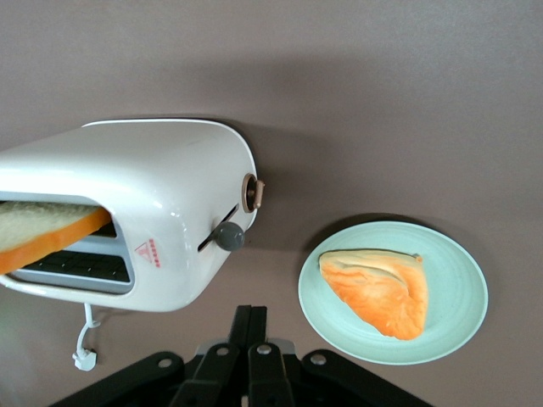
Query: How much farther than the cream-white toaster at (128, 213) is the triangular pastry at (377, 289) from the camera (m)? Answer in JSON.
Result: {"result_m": 0.114}
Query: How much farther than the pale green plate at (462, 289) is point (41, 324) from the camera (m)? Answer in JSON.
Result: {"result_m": 0.241}
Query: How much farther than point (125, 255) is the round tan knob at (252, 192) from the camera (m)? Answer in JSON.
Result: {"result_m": 0.081}
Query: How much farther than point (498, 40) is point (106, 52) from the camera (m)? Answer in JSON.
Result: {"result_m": 0.085}
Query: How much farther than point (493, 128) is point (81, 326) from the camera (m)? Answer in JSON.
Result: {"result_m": 0.276}
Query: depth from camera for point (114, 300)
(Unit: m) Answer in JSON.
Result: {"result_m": 0.264}
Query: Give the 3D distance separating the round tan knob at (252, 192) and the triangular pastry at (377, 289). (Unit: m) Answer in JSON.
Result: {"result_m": 0.163}
